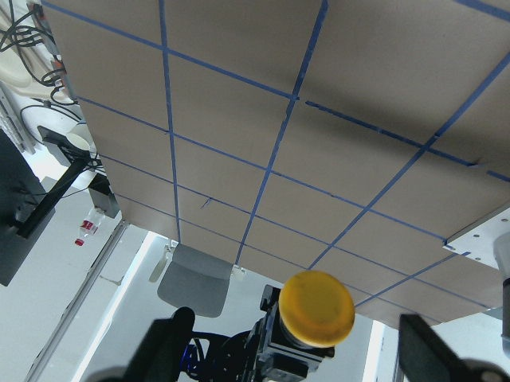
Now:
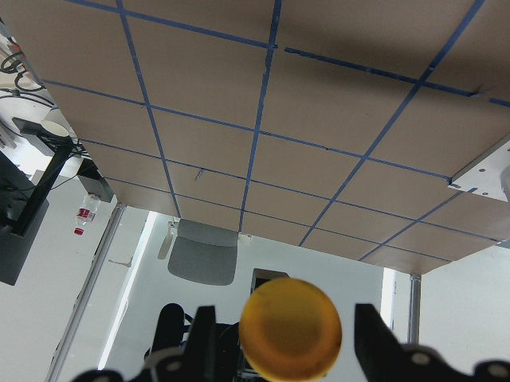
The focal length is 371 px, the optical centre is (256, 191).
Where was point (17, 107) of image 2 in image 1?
[45, 116]
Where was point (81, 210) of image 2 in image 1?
[85, 222]
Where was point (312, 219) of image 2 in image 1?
[309, 261]
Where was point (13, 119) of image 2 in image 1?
[39, 127]
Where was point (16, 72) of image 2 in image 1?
[53, 86]
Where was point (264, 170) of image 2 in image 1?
[269, 208]
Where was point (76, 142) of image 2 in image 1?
[93, 156]
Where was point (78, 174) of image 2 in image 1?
[89, 187]
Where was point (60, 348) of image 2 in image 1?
[42, 356]
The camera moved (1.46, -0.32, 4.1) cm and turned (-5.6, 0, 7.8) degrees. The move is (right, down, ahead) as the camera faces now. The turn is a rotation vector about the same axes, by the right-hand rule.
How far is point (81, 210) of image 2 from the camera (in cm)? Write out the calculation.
Same point in image 1: (85, 222)
Lens distortion: small
Without the rotation = (85, 222) rotated by (5.6, 0, -7.8) degrees = (89, 209)
Disparity in x = 89 − 81 = 8 px, too small to triangulate
Depth ≈ 142.9 cm
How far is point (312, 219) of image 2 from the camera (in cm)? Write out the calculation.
Same point in image 1: (309, 261)
Lens distortion: small
Without the rotation = (309, 261) rotated by (5.6, 0, -7.8) degrees = (315, 216)
Disparity in x = 315 − 312 = 3 px, too small to triangulate
Depth ≈ 117.8 cm
